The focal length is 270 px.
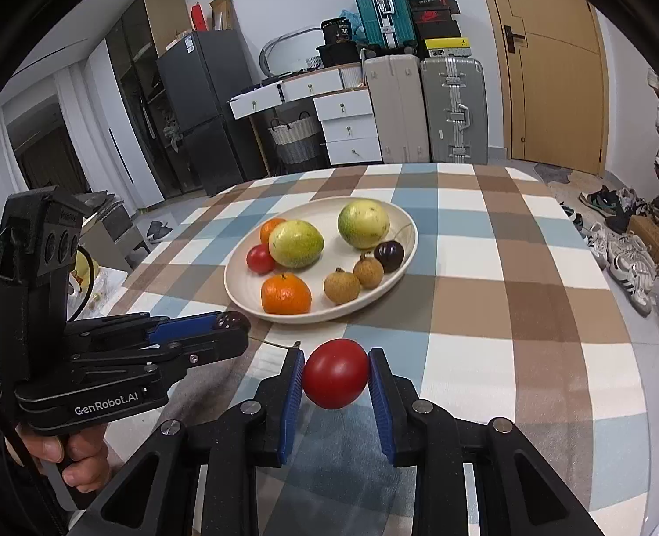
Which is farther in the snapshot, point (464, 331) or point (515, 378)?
point (464, 331)

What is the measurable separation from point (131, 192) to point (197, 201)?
1.57 meters

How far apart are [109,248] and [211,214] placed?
1.13 m

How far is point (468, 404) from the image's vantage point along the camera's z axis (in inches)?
5.89

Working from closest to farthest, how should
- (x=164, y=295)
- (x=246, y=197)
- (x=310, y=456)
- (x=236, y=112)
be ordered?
1. (x=310, y=456)
2. (x=164, y=295)
3. (x=246, y=197)
4. (x=236, y=112)

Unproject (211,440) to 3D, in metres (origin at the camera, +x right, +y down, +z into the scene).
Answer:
(-0.037, 0.052, 0.065)

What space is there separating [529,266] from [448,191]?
7.91 inches

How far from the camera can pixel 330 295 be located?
0.24 m

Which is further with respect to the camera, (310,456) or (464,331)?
(464,331)

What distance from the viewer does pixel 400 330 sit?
21.5 centimetres

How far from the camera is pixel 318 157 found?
2435 millimetres

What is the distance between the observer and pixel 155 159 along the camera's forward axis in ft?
9.22

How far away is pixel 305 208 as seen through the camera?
379mm

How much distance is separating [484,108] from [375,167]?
186.9 centimetres

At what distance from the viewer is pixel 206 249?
0.42m

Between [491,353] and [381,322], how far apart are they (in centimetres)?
9.7

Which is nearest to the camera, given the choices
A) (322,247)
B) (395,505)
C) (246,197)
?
(395,505)

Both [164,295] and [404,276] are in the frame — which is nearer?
[404,276]

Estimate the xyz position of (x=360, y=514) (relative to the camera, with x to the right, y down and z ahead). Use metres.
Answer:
(0.018, 0.147, 0.110)

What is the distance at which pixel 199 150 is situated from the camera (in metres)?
2.39

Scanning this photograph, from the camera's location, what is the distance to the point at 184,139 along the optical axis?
7.716 ft

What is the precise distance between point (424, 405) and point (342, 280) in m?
0.17

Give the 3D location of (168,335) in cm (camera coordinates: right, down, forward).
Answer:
(-11.2, 4.4, 15.9)
